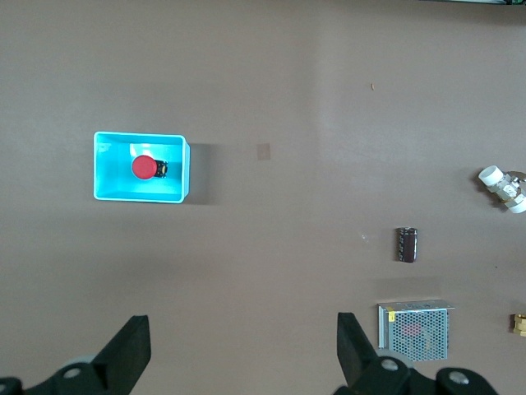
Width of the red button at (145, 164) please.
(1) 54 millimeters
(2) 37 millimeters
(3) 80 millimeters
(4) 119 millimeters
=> 2
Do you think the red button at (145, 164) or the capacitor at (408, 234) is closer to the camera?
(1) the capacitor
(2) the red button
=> 2
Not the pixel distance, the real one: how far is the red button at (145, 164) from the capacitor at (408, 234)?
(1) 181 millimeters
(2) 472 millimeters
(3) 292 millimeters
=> 2
